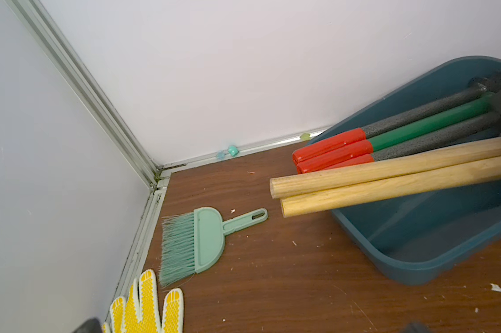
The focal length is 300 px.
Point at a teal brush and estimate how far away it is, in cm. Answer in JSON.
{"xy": [195, 231], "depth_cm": 50.6}
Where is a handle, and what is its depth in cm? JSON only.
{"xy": [257, 217], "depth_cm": 49.7}
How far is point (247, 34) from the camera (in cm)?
49.9
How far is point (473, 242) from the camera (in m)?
0.298
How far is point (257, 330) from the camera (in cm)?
37.7
